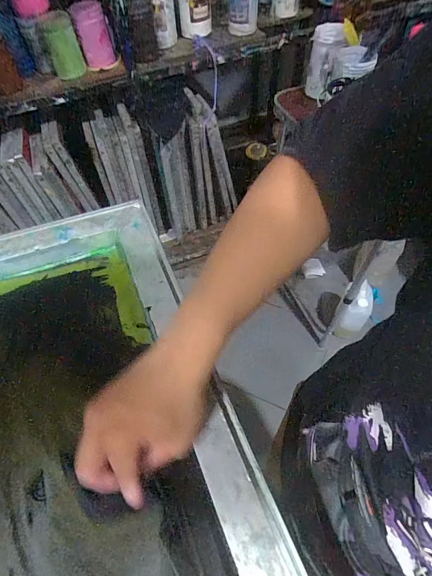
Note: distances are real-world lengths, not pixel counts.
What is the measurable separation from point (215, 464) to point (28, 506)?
0.146 meters

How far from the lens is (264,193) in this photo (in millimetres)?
271

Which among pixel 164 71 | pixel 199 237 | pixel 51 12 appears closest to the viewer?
pixel 51 12

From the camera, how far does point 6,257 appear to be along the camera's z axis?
0.355 metres

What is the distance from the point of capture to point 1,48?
0.963m

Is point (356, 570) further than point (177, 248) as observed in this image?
No

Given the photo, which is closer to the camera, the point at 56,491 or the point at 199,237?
the point at 56,491

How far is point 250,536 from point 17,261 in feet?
1.124

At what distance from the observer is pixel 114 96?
1120 millimetres

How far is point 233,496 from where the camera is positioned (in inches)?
8.86

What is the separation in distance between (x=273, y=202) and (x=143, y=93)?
3.484 ft

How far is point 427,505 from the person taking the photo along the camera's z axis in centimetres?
17.4

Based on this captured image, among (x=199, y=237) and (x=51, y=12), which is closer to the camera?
(x=51, y=12)

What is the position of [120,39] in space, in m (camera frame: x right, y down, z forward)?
(-0.290, -0.742, 1.046)

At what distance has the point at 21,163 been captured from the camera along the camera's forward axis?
1.060m

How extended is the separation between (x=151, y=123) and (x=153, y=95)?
0.082 metres

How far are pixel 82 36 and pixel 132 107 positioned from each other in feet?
0.756

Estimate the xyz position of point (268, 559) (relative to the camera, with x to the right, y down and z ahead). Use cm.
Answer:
(3.3, 17.4, 20.4)

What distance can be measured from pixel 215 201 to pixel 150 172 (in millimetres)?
326

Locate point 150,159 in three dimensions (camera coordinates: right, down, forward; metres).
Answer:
(-0.249, -0.480, 1.282)

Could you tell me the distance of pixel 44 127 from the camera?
1091mm

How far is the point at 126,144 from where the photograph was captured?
1.209m

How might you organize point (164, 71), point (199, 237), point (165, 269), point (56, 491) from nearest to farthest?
point (56, 491) → point (165, 269) → point (164, 71) → point (199, 237)
